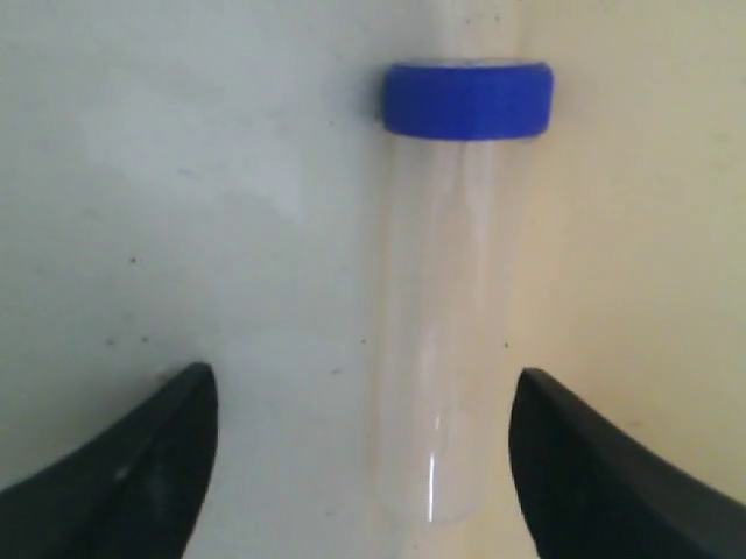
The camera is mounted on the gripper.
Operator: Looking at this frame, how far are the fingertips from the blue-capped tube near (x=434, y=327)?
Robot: Around 2.9 cm, I'd say.
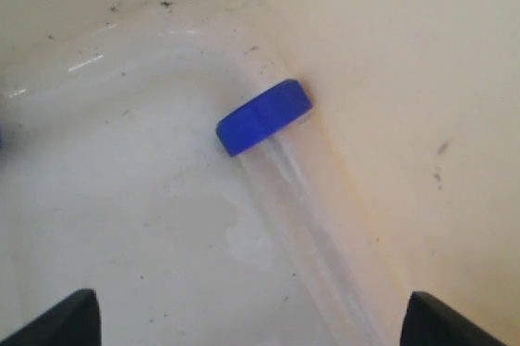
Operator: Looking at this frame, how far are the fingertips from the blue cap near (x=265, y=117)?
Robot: Around 6.5 cm, I'd say.
